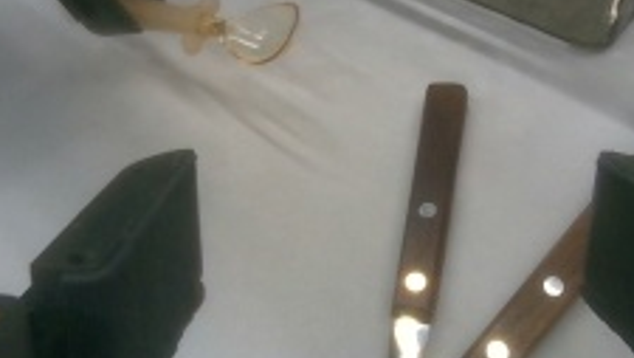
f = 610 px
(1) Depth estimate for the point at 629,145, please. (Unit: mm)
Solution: 221 mm
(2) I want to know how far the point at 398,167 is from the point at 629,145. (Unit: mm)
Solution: 85 mm
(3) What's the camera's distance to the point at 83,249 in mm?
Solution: 71 mm
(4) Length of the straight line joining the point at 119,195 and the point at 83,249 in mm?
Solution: 13 mm
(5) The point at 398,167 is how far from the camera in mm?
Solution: 231 mm
